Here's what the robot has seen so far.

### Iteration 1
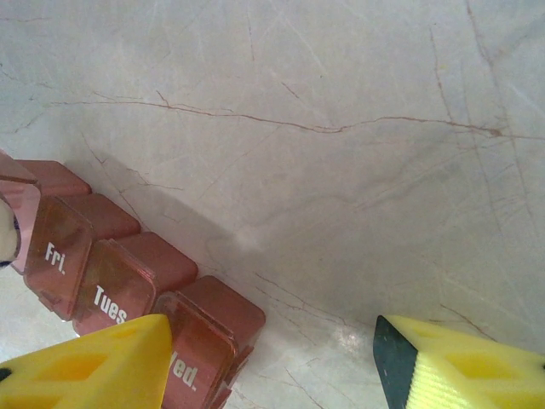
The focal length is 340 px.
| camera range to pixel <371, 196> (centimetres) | 9 |
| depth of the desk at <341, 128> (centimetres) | 9 |

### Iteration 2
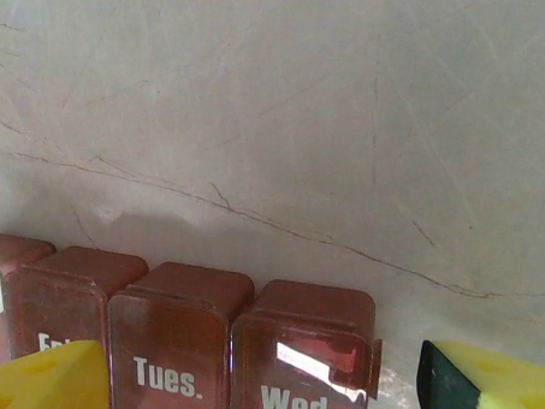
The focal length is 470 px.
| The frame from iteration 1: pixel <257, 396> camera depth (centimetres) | 11 |
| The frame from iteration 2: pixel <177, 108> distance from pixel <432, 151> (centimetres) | 6 |
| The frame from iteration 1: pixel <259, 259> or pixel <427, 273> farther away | pixel <259, 259> |
